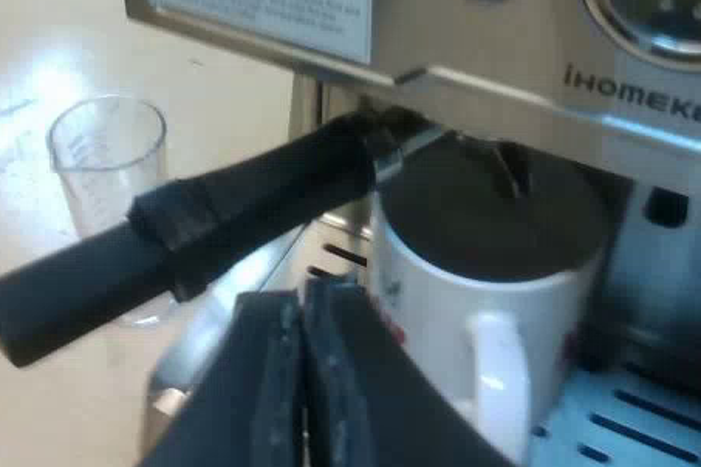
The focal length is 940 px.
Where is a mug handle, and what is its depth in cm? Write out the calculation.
Location: (502, 409)
Edges: (475, 390), (529, 387)
Apparent size = √((529 − 475)² + (390 − 387)²) = 54 px
Actual size ≈ 1.6 cm
Distance = focal length × actual size ÷ apparent size = 940 × 1.6 ÷ 54 = 27.9 cm
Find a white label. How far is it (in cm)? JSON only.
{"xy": [299, 3], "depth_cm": 25.1}
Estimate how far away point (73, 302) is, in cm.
24.7
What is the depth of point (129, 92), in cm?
62.7
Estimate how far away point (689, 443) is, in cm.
36.9
